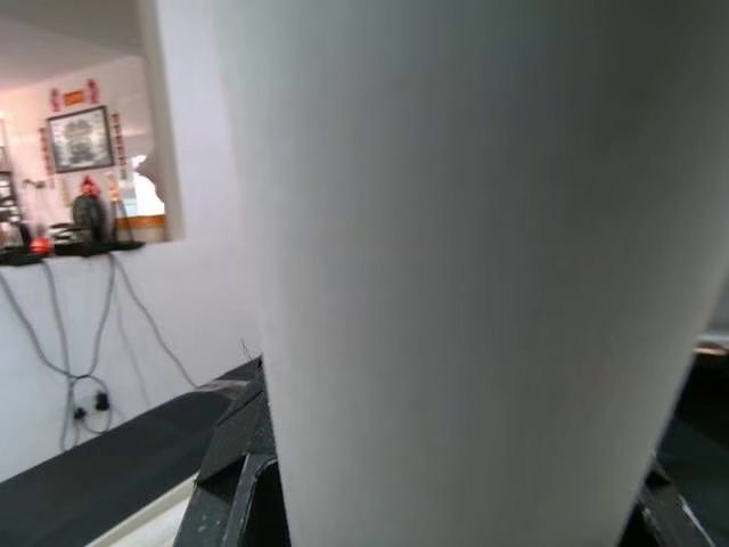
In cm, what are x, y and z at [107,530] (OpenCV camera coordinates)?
(-24.5, 24.8, 43.0)

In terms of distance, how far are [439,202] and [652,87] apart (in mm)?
18

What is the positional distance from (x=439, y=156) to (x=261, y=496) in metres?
0.05

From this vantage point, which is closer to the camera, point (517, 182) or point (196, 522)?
point (517, 182)

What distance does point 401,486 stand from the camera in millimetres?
52

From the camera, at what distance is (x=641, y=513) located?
0.06 m

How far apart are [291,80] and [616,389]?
4.4 centimetres

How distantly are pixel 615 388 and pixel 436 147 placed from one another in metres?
0.03

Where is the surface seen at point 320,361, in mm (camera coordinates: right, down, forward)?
(-5, 10, 49)

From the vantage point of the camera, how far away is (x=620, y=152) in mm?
37

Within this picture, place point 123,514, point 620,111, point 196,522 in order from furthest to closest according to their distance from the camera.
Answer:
point 123,514, point 196,522, point 620,111

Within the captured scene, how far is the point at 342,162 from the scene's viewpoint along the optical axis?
0.04 meters

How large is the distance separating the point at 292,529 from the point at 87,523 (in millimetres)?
504

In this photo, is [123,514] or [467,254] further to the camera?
[123,514]

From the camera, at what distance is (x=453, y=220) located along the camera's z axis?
40 mm

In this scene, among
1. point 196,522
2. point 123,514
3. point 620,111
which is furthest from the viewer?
point 123,514

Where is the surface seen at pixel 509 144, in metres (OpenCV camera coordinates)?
(0.011, -0.010, 0.037)

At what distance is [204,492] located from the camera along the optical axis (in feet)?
0.21

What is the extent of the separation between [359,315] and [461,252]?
0.01 metres

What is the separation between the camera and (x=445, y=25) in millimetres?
35

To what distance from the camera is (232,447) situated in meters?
0.07

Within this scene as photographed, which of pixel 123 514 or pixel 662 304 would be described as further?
pixel 123 514

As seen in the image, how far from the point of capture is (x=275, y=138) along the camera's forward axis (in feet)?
0.14
